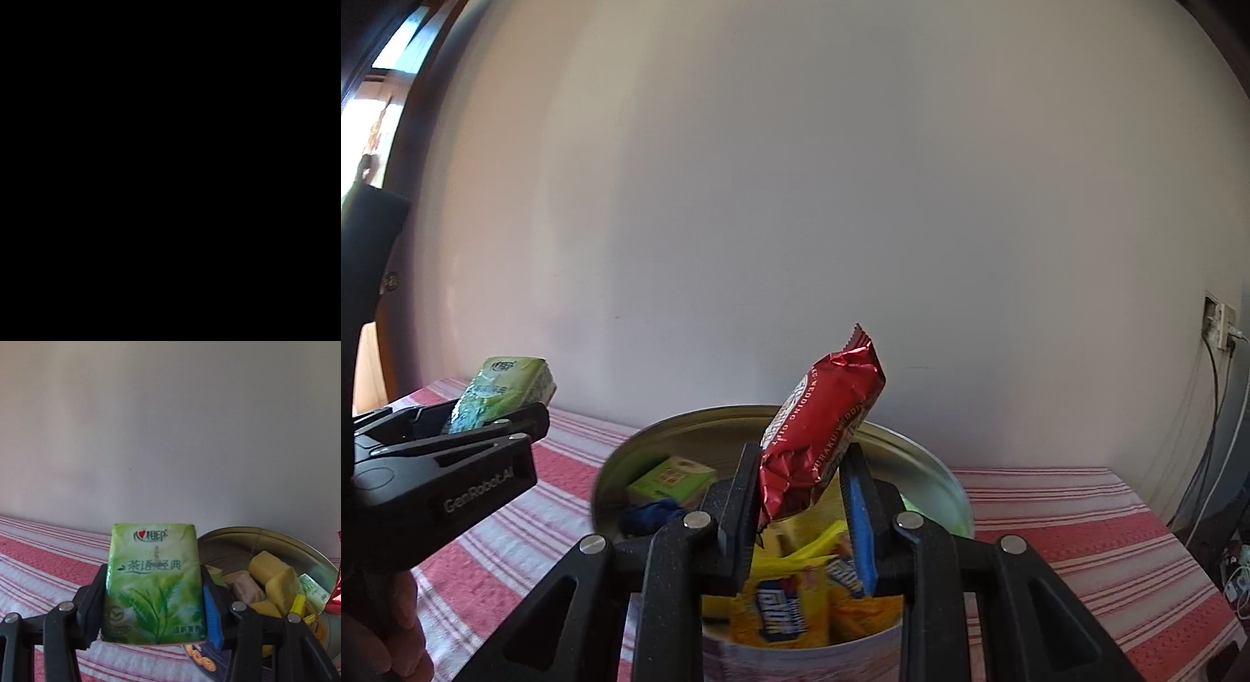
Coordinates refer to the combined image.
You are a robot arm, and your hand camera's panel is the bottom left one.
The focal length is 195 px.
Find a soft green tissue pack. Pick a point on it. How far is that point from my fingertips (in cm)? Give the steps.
Where the fingertips would meet: pixel (152, 570), depth: about 13.1 cm
Soft green tissue pack: pixel (155, 585), depth: about 9.4 cm
Ahead = object depth - fingertip depth = 9.4 - 13.1 = -3.7 cm
Right of the fingertips: about 0.1 cm
Down from the fingertips: about -0.2 cm
Total distance = sqrt(ahead^2 + right^2 + down^2) = sqrt((-3.7)^2 + 0.1^2 + (-0.2)^2) = 3.7 cm
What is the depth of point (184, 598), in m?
0.091
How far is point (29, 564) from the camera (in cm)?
28.6
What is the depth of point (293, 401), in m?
0.221
